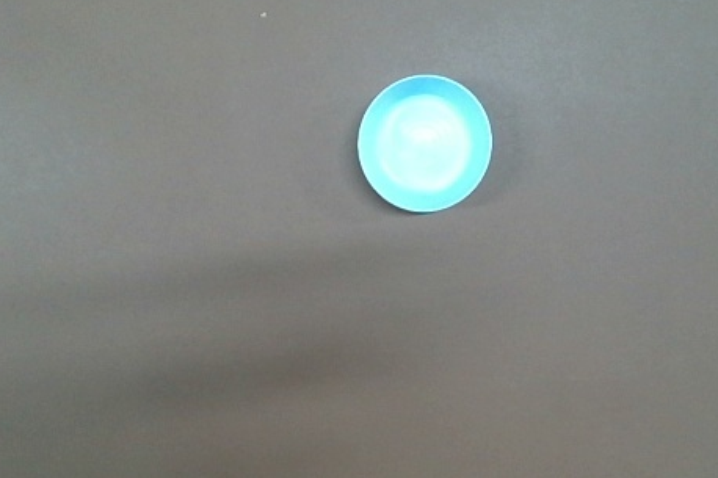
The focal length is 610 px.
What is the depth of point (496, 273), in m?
0.608
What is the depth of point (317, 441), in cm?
65.7
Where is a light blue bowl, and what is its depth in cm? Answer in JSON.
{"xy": [427, 127], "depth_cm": 57.3}
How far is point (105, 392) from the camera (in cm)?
65.6
